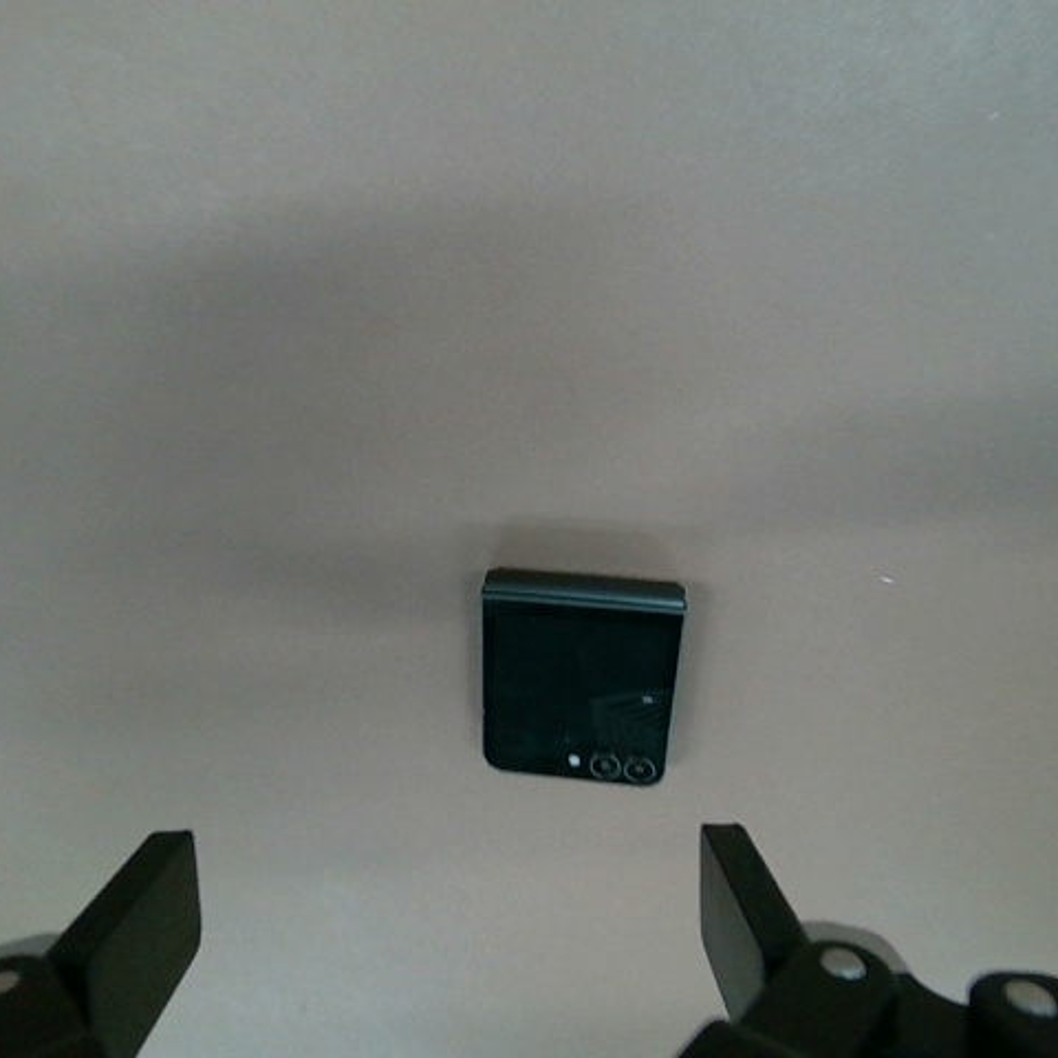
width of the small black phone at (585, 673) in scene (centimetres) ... 6.9
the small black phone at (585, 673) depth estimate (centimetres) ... 30.6
